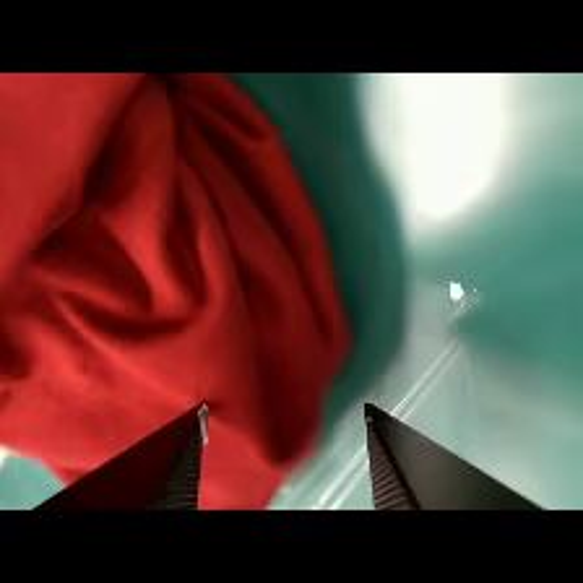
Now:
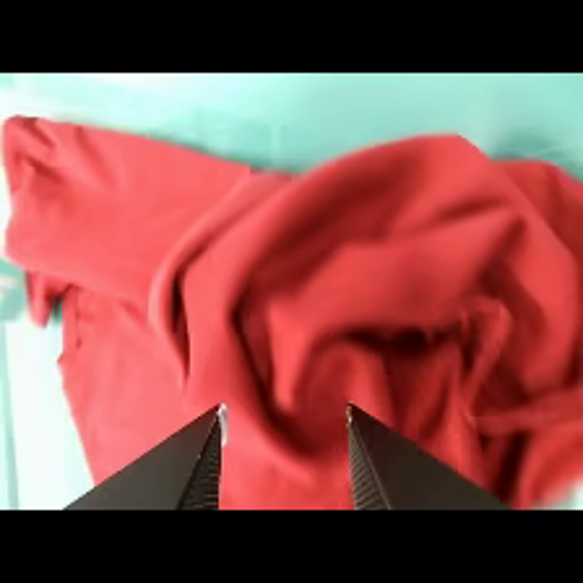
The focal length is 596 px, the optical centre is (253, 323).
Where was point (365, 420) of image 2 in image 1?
on the gripper
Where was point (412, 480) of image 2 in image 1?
on the gripper
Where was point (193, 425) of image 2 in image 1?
on the gripper
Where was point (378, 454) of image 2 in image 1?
on the gripper
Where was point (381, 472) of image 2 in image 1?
on the gripper
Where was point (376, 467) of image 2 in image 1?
on the gripper
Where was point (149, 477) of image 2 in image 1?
on the gripper
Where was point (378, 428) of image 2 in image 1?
on the gripper
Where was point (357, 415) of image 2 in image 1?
on the gripper
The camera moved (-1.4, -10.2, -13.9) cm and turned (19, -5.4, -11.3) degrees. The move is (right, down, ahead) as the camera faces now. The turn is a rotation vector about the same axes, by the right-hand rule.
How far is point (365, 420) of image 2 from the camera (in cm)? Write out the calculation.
Same point in image 1: it moves with the camera, so can't triangulate
Estimated depth ≈ 17.8 cm
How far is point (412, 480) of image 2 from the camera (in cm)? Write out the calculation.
Same point in image 1: it moves with the camera, so can't triangulate
Estimated depth ≈ 13.8 cm
